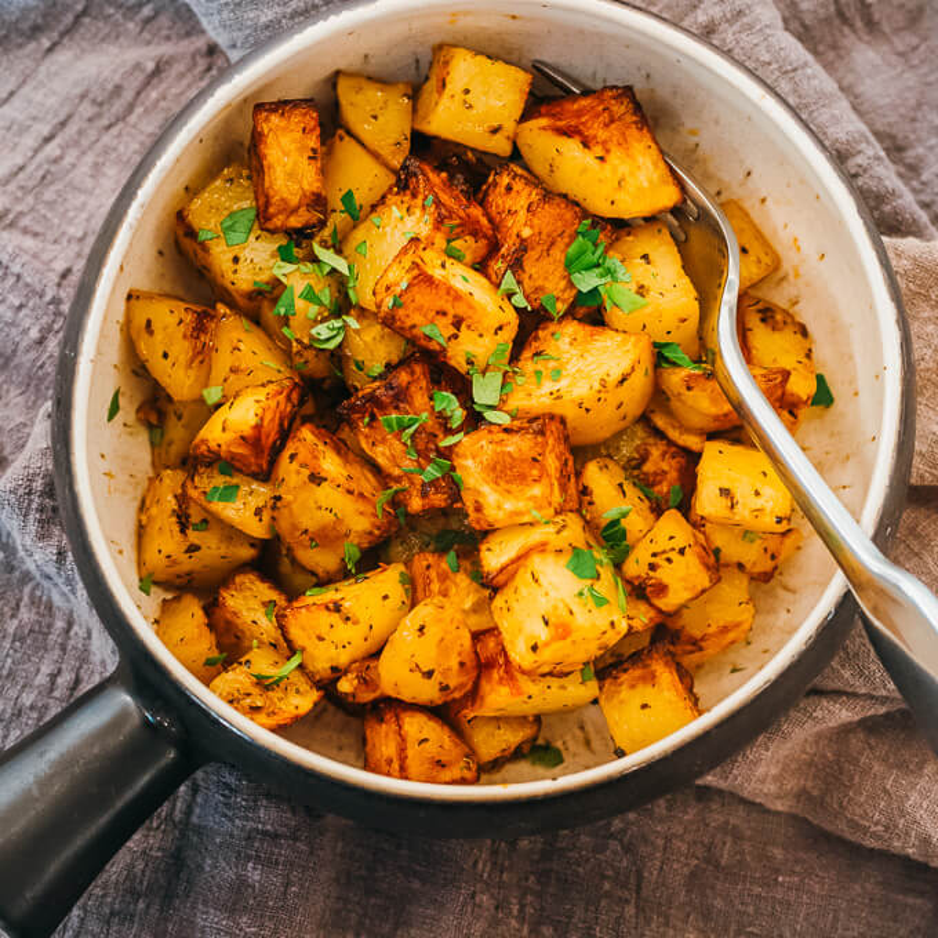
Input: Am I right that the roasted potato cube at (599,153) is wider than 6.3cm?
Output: no
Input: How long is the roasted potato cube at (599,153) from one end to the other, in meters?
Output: 0.036m
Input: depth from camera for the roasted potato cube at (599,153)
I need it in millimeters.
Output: 310mm
